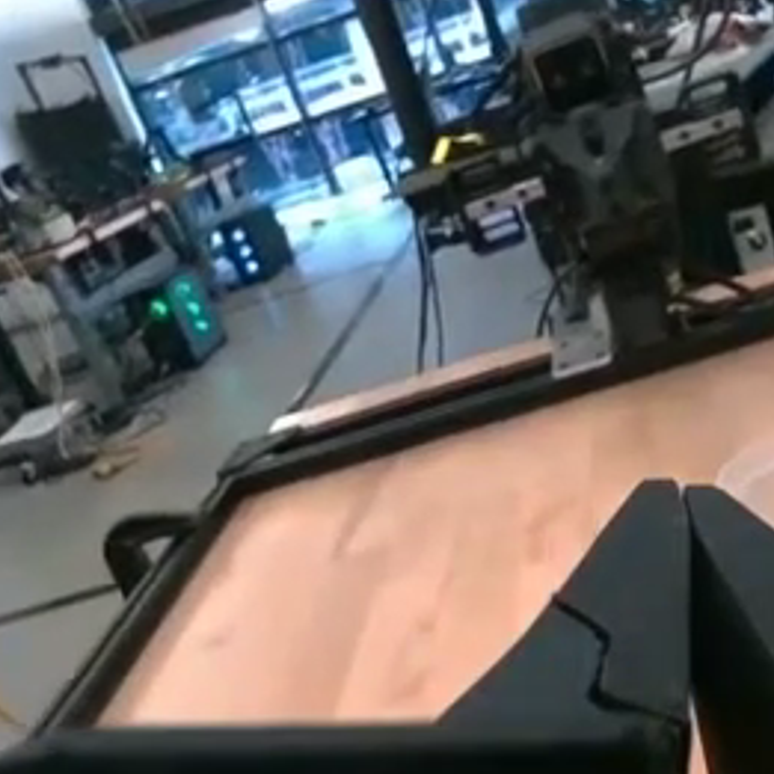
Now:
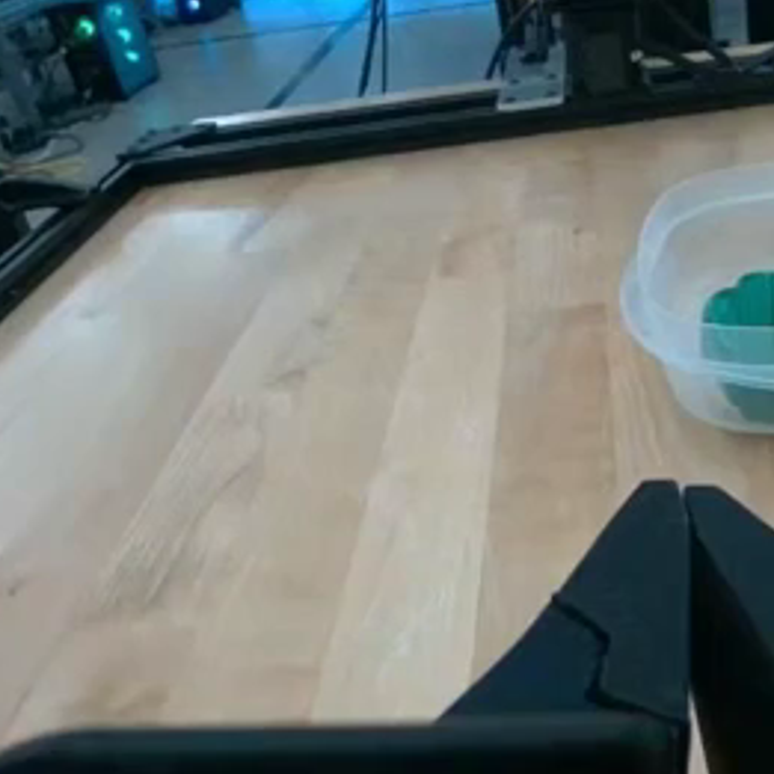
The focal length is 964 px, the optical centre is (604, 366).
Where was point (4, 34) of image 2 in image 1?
[87, 325]
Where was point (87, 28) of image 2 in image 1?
[160, 308]
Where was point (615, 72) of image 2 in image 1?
[655, 325]
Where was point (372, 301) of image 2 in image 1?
[470, 596]
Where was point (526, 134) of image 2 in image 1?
[582, 394]
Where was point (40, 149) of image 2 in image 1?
[127, 427]
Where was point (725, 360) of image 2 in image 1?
out of view
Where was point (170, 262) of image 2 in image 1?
[280, 577]
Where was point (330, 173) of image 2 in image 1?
[410, 460]
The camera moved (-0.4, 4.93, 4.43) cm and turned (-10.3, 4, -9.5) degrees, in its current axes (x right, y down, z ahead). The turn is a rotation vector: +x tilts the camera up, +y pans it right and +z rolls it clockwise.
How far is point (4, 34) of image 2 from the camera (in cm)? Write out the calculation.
Same point in image 1: (87, 325)
Lens distortion: too large to triangulate
Depth by eye: about 358.6 cm
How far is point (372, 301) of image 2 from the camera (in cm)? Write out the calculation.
Same point in image 1: (470, 596)
Lens distortion: small
With the camera's turn undone = (470, 596) rotated by (10.3, -4, 9.5) degrees = (383, 391)
Parallax in y = 391 - 301 = 90 px
Pixels from centre = 391 - 366 = 25 px
Depth = (focal length * move down - pixels from centre * move ahead) / parallax = (964 * 4.93 - 25 * 4.43) / 90 = (4752.52 - 110.75) / 90 = 4641.77 / 90 = 51.6 cm
